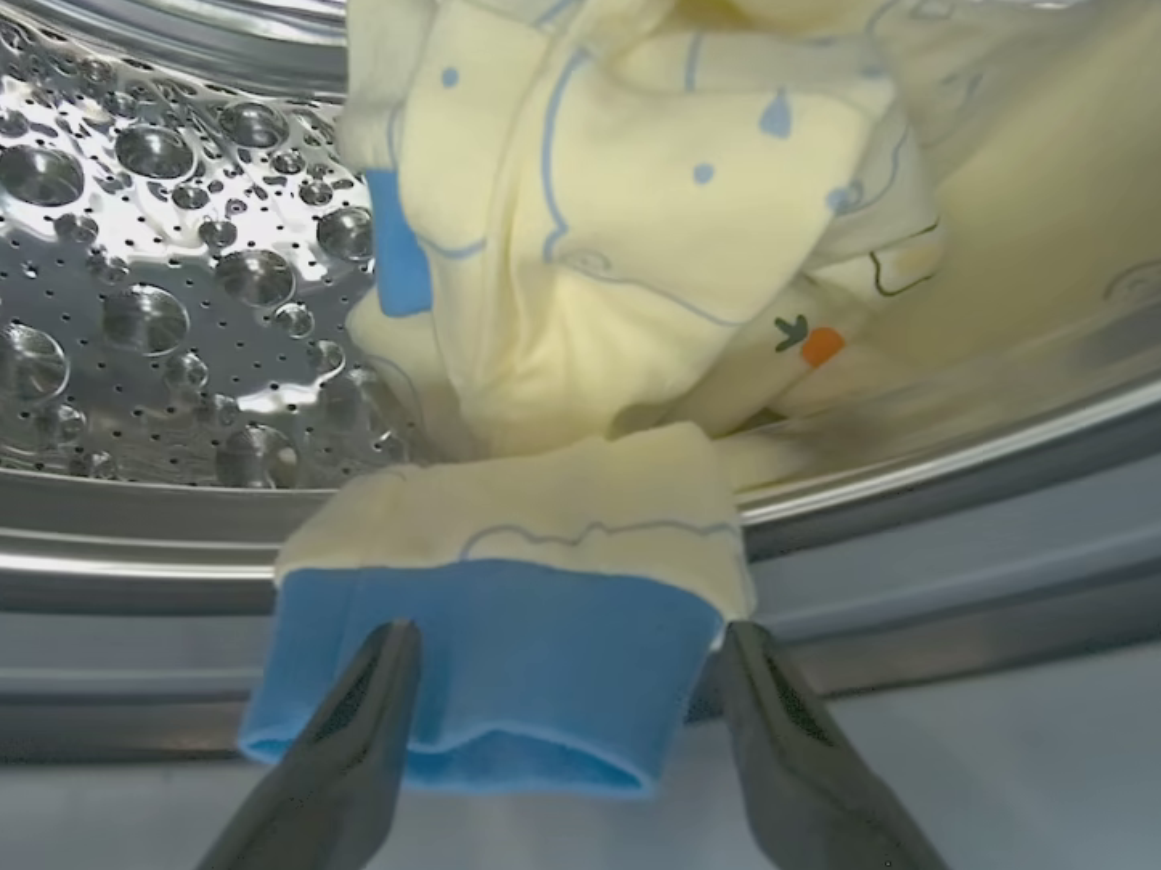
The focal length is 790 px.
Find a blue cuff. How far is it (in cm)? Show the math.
Location: (546, 679)
Endpoints: (466, 791), (497, 560)
Apparent size = √((497 − 466)² + (791 − 560)²) = 233 px
Physical size ≈ 3.3 cm
Depth = focal length × physical size / apparent size = 790 × 3.3 / 233 = 11.2 cm
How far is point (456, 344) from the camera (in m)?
0.155
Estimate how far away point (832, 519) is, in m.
0.135
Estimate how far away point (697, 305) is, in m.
0.143
